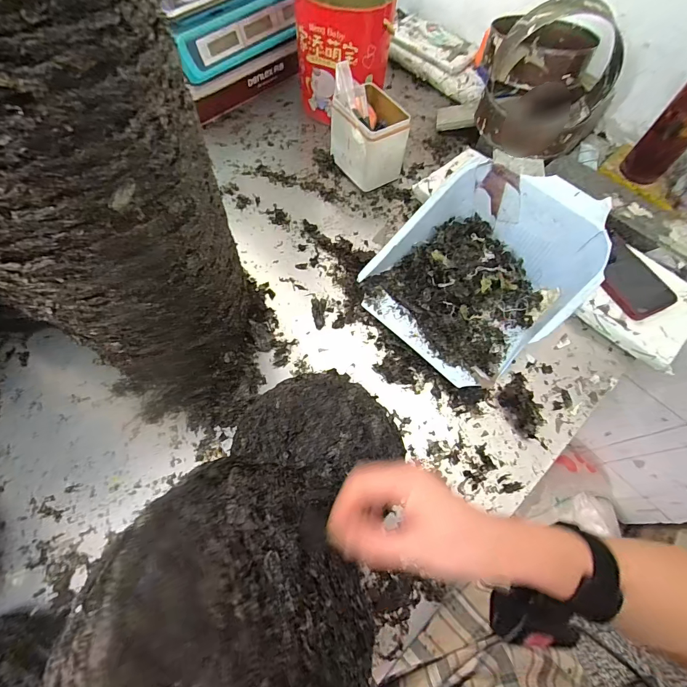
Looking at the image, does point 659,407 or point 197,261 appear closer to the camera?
point 197,261

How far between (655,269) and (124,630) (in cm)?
71.3

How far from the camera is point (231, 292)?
41.8 centimetres

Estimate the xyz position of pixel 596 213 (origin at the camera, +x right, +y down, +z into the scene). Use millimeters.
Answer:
(304, -157, 441)

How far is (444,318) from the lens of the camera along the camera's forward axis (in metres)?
0.516

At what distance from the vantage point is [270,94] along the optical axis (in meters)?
0.741

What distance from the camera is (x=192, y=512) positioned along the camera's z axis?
0.230m

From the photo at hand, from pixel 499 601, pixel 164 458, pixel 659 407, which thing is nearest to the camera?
pixel 499 601

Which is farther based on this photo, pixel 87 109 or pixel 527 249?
pixel 527 249

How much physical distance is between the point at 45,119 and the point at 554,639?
0.455m

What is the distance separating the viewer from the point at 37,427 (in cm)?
44.4

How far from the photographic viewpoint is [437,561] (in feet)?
0.808

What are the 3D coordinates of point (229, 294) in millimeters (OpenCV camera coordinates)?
(-129, -55, 415)

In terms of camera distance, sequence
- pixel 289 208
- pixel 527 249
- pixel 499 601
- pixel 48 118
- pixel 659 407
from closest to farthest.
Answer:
pixel 48 118 → pixel 499 601 → pixel 527 249 → pixel 289 208 → pixel 659 407

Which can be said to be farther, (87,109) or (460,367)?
(460,367)

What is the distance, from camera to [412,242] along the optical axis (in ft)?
1.822

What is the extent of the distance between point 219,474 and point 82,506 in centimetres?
27.2

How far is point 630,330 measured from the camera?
1.640 ft

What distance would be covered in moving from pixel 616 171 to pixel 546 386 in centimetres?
42.6

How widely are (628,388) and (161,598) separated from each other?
0.919 m

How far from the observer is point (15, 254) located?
0.745 ft

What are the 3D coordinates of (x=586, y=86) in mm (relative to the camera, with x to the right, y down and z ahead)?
(391, -414, 590)

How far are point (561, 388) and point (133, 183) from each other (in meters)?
0.527
